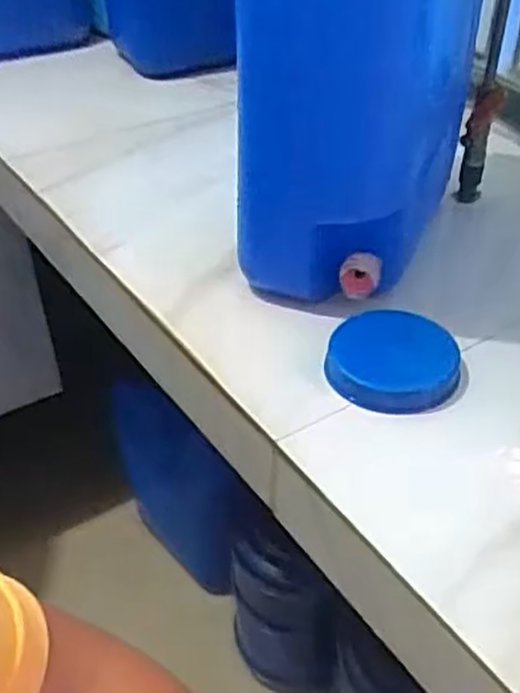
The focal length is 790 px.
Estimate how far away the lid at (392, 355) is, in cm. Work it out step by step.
Endpoints: (323, 361), (462, 361)
True span ≈ 12.6 cm
Span in pixels = 462 − 323 = 139 px
Distance from the camera = focal length × true span / span in pixels = 790 × 12.6 / 139 = 71.6 cm
